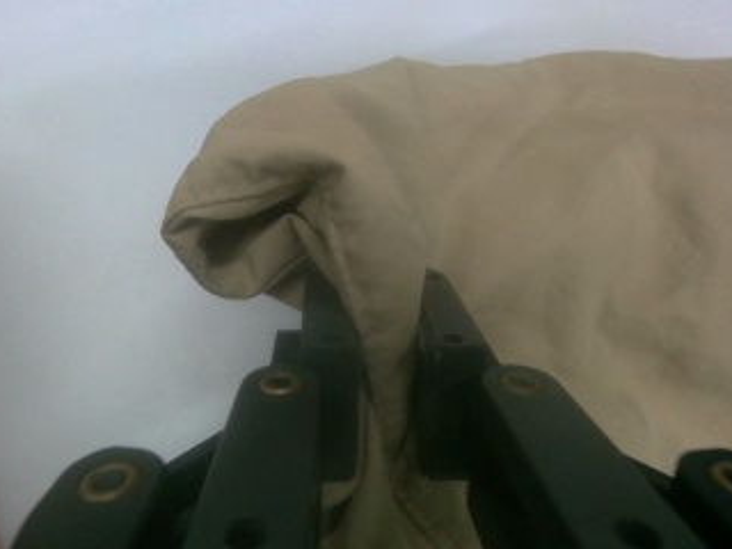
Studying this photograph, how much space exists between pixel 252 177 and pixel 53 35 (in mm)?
169

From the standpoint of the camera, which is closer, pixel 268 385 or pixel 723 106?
pixel 268 385

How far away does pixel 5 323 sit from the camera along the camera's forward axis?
0.180 m

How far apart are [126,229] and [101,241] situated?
1.1 cm

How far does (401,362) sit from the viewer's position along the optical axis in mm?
91

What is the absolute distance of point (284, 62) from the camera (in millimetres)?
219

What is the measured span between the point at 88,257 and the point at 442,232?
0.141 meters

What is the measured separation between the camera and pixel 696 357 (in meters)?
0.205

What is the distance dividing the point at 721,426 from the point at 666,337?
0.040 meters

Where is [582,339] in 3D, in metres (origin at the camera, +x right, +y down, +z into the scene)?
(0.083, 0.025, 0.198)

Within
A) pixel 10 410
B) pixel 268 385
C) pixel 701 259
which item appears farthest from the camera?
pixel 701 259

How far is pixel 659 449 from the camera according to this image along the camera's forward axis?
19.7cm

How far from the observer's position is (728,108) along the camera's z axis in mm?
229

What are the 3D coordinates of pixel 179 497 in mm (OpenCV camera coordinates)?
(-24, 29, 63)

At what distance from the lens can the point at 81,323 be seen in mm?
187

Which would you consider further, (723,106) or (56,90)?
(723,106)

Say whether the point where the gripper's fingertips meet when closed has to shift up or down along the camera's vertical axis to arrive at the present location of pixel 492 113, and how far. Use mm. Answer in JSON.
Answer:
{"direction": "up", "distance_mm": 75}

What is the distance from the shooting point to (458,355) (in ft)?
0.263

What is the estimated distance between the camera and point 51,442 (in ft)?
0.589

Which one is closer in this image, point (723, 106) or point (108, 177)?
point (108, 177)

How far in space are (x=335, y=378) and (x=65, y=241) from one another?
161 mm

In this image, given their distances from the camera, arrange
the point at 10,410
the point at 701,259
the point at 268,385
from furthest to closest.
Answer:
the point at 701,259 → the point at 10,410 → the point at 268,385

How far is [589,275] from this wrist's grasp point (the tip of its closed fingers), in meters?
0.123

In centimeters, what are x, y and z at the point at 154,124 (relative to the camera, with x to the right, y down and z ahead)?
(-8.9, -6.3, 20.2)

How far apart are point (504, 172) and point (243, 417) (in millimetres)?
171

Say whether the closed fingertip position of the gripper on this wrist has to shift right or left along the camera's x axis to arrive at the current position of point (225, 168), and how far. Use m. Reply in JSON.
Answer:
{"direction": "left", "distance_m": 0.027}

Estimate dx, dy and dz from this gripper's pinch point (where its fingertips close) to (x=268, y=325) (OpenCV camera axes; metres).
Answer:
(-0.041, 0.014, 0.090)
